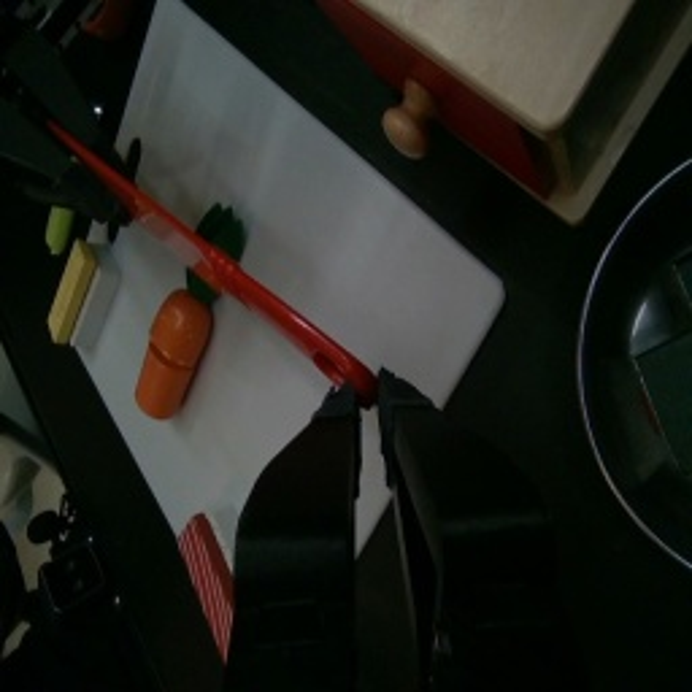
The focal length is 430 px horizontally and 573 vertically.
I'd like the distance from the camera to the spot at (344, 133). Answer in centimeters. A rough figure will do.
27 centimetres.
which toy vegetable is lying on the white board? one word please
carrot
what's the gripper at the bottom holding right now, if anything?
it's holding one end of a long, thin red object.
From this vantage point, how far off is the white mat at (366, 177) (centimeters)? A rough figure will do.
26 centimetres.
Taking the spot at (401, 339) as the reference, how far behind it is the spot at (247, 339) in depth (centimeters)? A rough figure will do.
6 centimetres.
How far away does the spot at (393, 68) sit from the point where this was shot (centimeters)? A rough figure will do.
19 centimetres.
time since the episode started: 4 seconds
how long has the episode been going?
it's been going for 4 seconds.
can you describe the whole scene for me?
a dark tabletop has a white board on it with a toy carrot, and a long red object is stretched above it between two dark grippers. a few small toy pieces sit along the left side of the board, including a yellow one and a red striped one. there's a wooden box with a red front and a round knob at the top right, and part of a dark round pan on the right.
